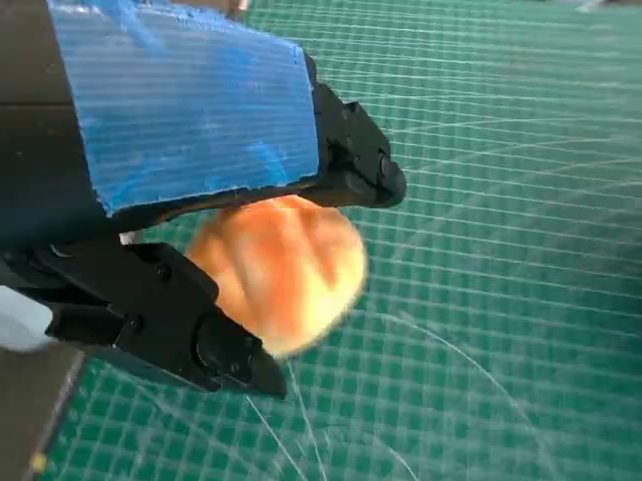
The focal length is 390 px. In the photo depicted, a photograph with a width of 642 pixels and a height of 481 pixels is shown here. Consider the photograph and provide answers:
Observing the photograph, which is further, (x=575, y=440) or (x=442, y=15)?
(x=442, y=15)

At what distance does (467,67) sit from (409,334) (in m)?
0.188

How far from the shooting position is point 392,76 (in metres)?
0.262

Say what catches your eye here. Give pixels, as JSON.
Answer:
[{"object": "roll", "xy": [292, 276]}]

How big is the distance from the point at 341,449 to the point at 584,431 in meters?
0.099

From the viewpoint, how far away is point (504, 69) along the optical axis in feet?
0.848

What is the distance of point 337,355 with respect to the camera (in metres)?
0.178

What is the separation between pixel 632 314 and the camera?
17.9 cm

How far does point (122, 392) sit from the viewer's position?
175 millimetres

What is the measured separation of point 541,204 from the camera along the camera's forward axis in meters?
0.208

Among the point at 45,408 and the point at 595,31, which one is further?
the point at 595,31

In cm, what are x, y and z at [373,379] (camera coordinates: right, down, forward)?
(2.4, 6.0, 17.2)

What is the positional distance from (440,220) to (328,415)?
11.2 centimetres

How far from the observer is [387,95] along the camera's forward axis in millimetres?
253

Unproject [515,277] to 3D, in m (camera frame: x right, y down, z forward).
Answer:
(0.095, 0.017, 0.190)

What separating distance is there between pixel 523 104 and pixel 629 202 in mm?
84

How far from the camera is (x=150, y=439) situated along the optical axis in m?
0.166
